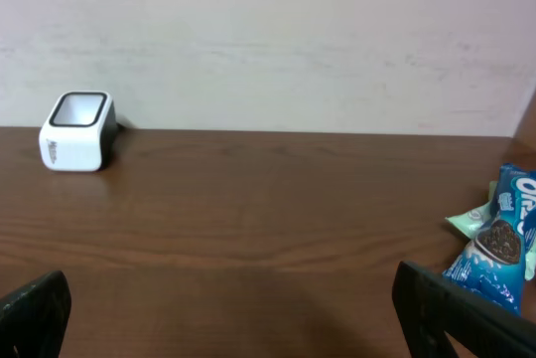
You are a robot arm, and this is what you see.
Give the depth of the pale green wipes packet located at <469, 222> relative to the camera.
Approximately 34.9 cm.
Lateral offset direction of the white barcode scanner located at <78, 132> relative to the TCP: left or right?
Left, I think.
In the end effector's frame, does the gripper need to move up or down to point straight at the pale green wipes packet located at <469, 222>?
In the gripper's own frame, the vertical direction toward the pale green wipes packet located at <469, 222> is down.
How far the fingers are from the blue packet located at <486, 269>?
The fingertips are 30.3 cm from the blue packet located at <486, 269>.
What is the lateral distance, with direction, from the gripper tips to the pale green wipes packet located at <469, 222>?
Should be 26.6 cm to the right.
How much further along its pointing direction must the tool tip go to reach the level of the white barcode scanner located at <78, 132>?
Estimated 36.3 cm.
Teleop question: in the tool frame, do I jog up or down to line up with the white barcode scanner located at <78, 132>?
In the gripper frame, pointing straight at the white barcode scanner located at <78, 132> requires the gripper to move down.
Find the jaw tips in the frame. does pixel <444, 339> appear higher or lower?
Pixel <444, 339> is lower in the frame.
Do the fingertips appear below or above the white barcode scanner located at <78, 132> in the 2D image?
In the 2D image, the fingertips are below the white barcode scanner located at <78, 132>.
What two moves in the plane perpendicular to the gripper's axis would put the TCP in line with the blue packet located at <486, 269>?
Aligning the claw with the blue packet located at <486, 269> in the tool frame takes 23.2 cm to the right and 12.1 cm down.
